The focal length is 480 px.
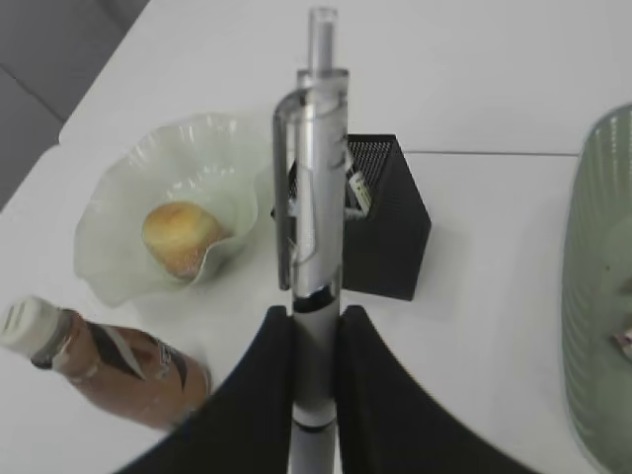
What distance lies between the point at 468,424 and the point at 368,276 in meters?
0.115

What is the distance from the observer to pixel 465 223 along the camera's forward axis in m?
0.388

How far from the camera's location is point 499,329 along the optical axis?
0.333 meters

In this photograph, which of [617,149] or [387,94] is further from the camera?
[387,94]

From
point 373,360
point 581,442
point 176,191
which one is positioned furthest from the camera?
point 176,191

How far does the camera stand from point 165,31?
80.1 centimetres

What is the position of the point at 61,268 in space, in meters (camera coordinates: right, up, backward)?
(-0.298, -0.058, -0.567)

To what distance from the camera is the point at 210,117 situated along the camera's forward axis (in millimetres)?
521

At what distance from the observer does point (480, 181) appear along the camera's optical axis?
0.404 meters

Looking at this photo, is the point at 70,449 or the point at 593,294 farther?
the point at 70,449

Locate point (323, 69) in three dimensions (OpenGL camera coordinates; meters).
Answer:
(0.001, 0.029, -0.094)

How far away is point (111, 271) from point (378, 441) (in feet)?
1.514

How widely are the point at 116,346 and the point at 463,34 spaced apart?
0.439 metres

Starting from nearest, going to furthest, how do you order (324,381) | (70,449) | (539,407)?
(324,381)
(539,407)
(70,449)

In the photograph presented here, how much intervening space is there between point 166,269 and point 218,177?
13.5 centimetres

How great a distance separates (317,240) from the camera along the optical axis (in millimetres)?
102

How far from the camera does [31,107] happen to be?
1.108 metres

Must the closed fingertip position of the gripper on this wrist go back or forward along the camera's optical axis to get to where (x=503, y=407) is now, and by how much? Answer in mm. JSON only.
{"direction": "forward", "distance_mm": 185}

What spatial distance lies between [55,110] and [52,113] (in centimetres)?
1.0

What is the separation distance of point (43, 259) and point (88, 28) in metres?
0.904

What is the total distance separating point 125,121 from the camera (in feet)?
2.274

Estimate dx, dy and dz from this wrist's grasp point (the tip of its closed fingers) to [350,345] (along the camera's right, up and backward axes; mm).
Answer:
(8, 0, 25)

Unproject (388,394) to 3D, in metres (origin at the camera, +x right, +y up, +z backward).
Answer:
(0.011, -0.029, -0.079)

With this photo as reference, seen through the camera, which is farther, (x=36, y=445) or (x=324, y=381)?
(x=36, y=445)

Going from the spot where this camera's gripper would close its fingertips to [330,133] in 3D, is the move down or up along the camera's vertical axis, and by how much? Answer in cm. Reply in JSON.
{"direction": "up", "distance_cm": 4.2}

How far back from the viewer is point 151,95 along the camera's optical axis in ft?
2.312

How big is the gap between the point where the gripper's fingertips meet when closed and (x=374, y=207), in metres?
0.187
